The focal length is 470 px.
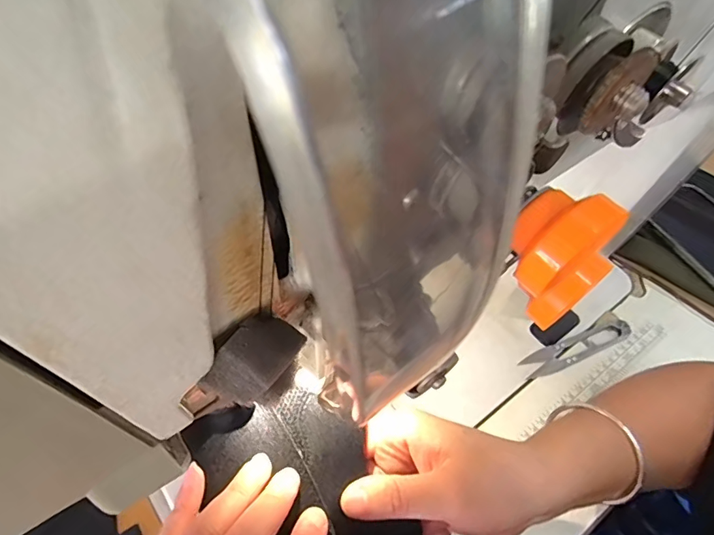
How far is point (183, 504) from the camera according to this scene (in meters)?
0.217

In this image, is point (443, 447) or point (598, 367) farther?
point (598, 367)

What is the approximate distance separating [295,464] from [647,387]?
0.270 metres

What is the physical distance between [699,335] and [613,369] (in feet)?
0.348

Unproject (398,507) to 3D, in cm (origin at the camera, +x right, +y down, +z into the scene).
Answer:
(2.0, 11.9, 22.8)

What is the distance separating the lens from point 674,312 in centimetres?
49.7

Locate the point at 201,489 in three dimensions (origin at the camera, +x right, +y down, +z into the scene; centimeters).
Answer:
(-7.7, 11.0, 22.6)

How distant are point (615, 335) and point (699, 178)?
0.250 meters

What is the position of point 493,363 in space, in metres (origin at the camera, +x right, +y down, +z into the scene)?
(0.137, 0.097, 0.475)

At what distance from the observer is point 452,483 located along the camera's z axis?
0.758 ft

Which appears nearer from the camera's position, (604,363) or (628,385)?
(628,385)

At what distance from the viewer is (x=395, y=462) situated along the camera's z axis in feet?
0.836

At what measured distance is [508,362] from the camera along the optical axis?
47.1 cm

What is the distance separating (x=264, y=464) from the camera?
231 mm

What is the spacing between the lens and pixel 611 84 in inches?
3.27

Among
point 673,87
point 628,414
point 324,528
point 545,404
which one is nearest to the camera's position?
point 673,87

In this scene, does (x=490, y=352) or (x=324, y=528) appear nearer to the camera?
(x=324, y=528)

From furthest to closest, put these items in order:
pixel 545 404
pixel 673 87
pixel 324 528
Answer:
1. pixel 545 404
2. pixel 324 528
3. pixel 673 87

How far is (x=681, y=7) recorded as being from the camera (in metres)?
0.186

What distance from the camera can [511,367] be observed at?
46.9 centimetres

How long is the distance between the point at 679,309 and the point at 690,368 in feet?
0.520

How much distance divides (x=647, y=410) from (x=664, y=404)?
1.3cm

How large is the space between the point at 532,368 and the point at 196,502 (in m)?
0.349
